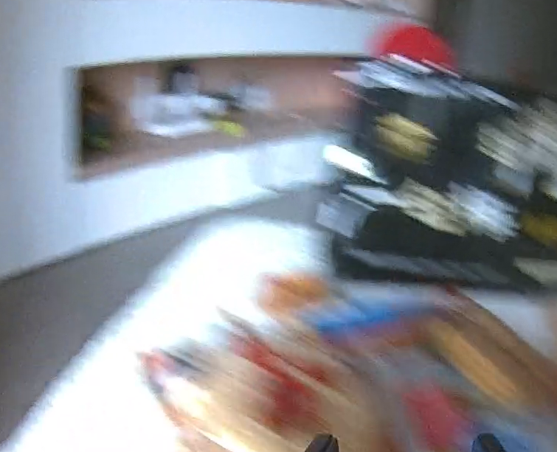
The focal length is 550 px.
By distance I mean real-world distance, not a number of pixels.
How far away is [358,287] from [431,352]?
0.379ft

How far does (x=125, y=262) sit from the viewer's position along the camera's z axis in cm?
161.5

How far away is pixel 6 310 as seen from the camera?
1356 millimetres

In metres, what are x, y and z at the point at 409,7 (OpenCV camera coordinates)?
(0.585, -1.086, 2.501)

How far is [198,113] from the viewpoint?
214.4cm

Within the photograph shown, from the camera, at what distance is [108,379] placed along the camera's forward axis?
0.984ft

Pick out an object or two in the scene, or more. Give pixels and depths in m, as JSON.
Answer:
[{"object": "black bag", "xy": [474, 196], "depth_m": 0.390}]

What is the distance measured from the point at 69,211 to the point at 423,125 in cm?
141.6

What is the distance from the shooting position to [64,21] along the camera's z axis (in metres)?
1.385

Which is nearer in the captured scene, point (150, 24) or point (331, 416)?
point (331, 416)

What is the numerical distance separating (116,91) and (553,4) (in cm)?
320.8

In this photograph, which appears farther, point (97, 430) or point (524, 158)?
point (524, 158)

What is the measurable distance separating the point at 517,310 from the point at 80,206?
1.469 m

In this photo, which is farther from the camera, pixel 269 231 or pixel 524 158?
pixel 269 231

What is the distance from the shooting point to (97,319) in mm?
1340

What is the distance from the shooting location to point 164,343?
333 mm

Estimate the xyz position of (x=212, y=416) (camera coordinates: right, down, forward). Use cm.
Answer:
(-2.7, 7.1, 20.2)

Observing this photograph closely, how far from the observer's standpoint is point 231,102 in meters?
2.267
